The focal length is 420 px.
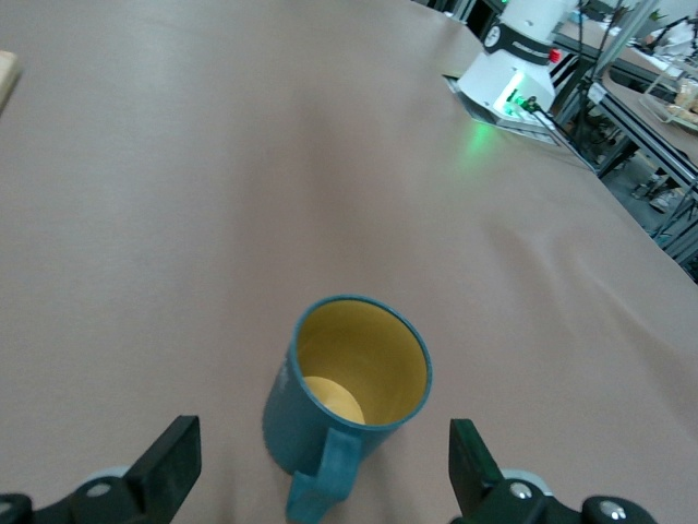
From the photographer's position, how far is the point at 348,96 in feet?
2.268

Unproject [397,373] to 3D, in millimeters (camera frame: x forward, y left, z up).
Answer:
(267, -29, -68)

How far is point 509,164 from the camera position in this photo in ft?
2.415

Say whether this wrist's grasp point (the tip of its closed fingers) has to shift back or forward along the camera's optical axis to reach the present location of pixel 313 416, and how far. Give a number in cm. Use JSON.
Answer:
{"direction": "forward", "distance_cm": 5.0}

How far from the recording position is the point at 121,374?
272 mm

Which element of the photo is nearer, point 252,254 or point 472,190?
point 252,254

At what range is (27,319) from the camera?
275 mm

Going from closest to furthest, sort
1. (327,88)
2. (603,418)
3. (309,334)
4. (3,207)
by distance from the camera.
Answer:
(309,334) < (3,207) < (603,418) < (327,88)

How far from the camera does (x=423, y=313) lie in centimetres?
40.8

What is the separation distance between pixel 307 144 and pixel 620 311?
1.487 ft

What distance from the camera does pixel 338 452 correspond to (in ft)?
0.673

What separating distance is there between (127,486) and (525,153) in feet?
2.728

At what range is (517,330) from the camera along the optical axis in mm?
439

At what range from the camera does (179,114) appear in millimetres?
493

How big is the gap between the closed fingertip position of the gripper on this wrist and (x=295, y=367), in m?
0.058

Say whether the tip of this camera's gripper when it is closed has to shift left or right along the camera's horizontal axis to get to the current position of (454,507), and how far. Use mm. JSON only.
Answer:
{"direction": "right", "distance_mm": 81}

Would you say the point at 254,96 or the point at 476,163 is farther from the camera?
the point at 476,163

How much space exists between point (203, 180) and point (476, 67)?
66.2 cm

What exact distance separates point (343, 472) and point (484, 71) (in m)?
0.836

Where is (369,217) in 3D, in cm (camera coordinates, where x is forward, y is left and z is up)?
(48.3, -1.9, 5.6)

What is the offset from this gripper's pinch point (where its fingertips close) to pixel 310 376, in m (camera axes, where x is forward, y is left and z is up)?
(0.143, 0.020, -0.017)

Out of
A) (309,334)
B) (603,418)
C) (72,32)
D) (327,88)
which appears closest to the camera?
(309,334)

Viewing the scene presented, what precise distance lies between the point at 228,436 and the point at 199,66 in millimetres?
521

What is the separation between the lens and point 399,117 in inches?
27.89

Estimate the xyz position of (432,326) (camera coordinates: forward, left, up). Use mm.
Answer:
(400, -76, -57)

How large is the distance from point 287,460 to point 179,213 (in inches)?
9.53

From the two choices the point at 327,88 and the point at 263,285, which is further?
the point at 327,88
